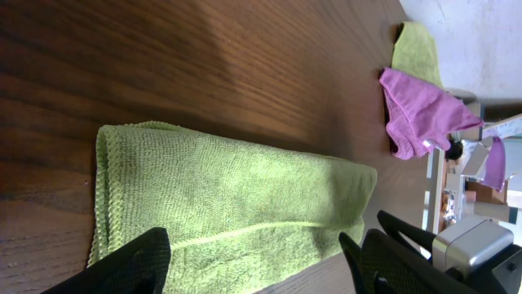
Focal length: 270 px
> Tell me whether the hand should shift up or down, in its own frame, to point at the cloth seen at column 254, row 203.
down
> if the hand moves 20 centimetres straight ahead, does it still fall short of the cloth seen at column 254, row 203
no
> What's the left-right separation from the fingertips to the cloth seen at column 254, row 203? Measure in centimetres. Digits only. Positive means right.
-0.5
